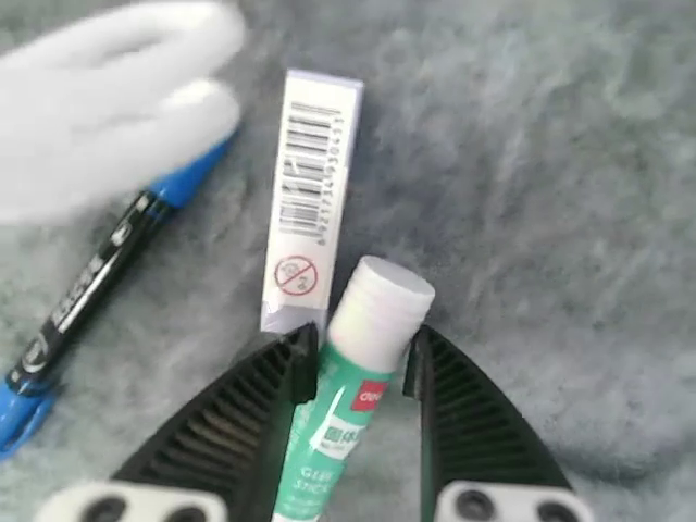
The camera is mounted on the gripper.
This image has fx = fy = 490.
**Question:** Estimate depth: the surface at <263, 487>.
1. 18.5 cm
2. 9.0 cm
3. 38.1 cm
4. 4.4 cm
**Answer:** 2

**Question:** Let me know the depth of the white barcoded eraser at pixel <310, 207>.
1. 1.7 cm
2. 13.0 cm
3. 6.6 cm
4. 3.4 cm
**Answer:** 2

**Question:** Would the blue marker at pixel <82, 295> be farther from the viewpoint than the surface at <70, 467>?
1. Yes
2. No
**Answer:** 2

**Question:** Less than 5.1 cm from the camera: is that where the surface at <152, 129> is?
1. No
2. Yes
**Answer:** 1

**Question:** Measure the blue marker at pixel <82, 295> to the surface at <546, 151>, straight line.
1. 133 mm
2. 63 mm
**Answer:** 1

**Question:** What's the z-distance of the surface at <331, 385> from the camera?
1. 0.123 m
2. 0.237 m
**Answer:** 1

